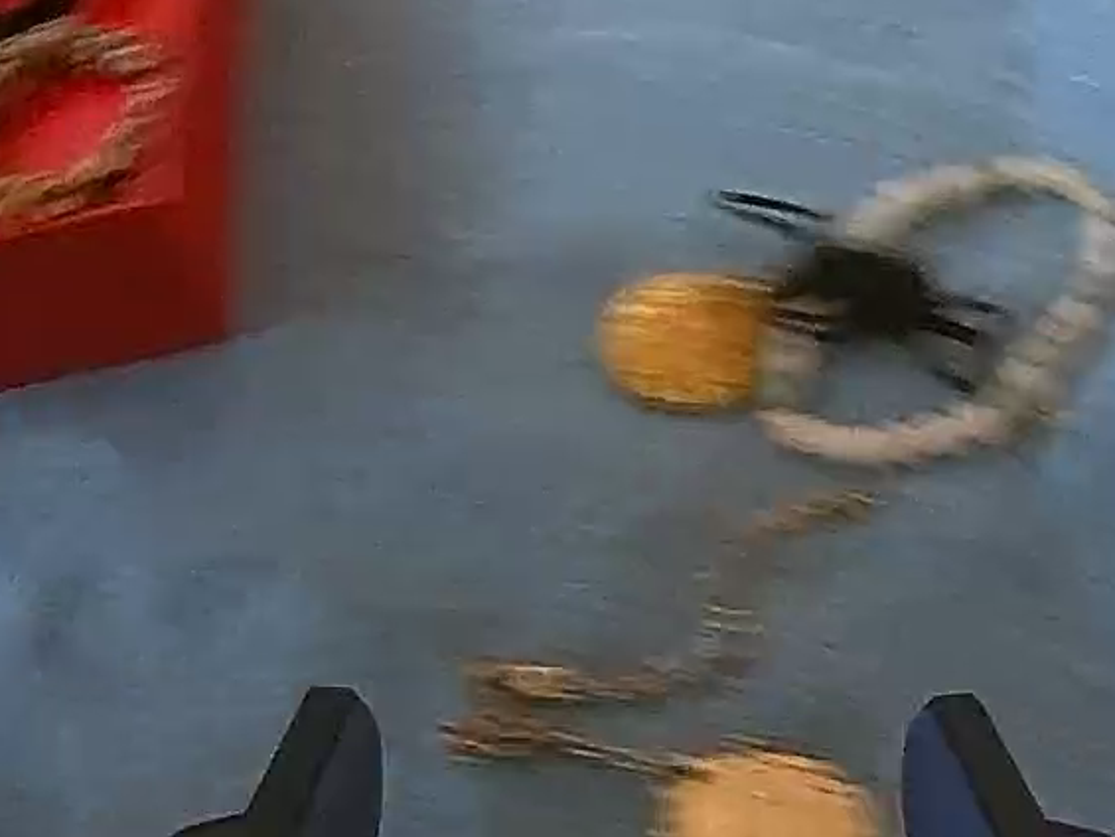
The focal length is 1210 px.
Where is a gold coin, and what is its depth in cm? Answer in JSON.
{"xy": [675, 342], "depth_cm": 18.9}
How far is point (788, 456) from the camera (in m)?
0.179
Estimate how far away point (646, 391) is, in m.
0.186
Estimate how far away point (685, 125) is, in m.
0.218
